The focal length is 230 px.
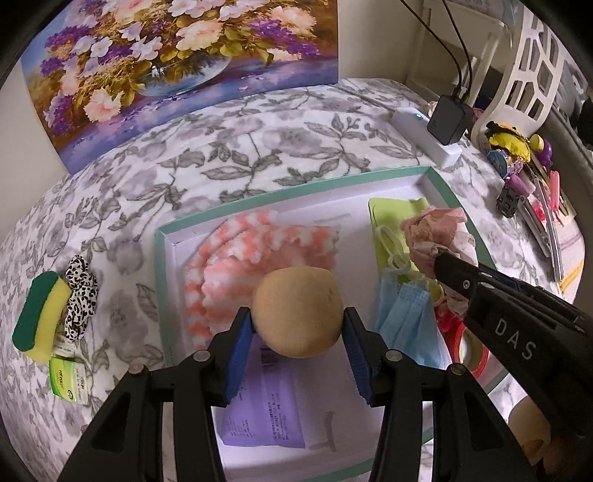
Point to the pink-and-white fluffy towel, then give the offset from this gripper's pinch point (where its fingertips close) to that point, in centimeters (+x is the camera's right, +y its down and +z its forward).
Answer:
[259, 248], offset (-2.4, -3.9, 2.4)

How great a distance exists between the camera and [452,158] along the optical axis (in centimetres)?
24.1

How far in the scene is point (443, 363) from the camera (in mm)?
125

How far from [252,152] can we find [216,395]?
0.847 ft

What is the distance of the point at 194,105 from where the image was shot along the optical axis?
307mm

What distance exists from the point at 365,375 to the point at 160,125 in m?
0.450

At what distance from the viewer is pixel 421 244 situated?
13.9 cm

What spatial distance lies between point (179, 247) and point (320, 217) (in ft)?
0.448

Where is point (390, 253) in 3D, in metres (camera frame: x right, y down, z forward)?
(0.084, -0.001, 0.189)

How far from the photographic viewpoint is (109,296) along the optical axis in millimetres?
178

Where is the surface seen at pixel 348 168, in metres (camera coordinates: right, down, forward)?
(0.061, -0.099, 0.243)

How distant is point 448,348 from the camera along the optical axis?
14.0cm

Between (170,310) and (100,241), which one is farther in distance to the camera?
(100,241)

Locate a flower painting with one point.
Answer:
[178, 63]

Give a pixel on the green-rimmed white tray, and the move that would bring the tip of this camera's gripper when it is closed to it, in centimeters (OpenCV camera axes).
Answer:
[298,190], offset (0.3, -9.2, 6.7)

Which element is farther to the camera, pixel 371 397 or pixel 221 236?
pixel 221 236

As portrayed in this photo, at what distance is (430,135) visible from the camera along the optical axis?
24.3 centimetres

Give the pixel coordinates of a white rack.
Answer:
(526,78)

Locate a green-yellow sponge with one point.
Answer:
(41, 312)

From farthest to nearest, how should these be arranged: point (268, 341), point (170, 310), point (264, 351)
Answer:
point (170, 310)
point (264, 351)
point (268, 341)

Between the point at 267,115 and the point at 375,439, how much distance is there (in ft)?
1.294

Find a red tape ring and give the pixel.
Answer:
(471, 345)

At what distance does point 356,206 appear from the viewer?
21.5 centimetres
